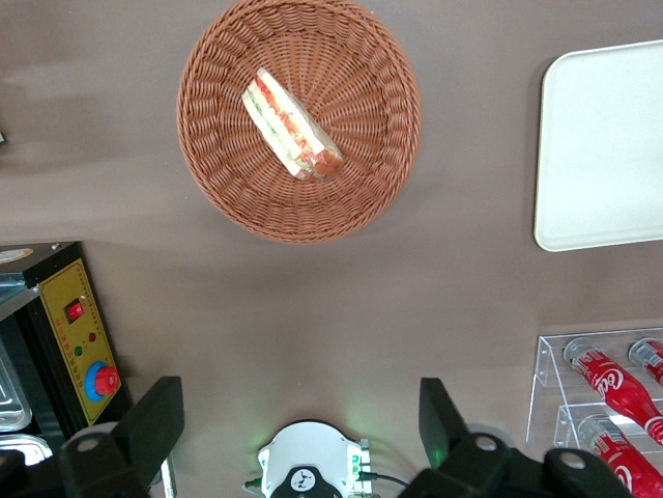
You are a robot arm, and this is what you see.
Operator: How far in front of the end effector tip, along its axis, is the basket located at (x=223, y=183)? [centimetres]
Robot: 38.4 centimetres
Operator: What is the current distance between the fingertips and the sandwich? [centimetres]
Robot: 33.5 centimetres
Operator: In the end effector frame, what up/down move lines me up with the basket? [centimetres]
Robot: up by 8.4 centimetres
Operator: right shift needed to reach the basket?
Robot: no
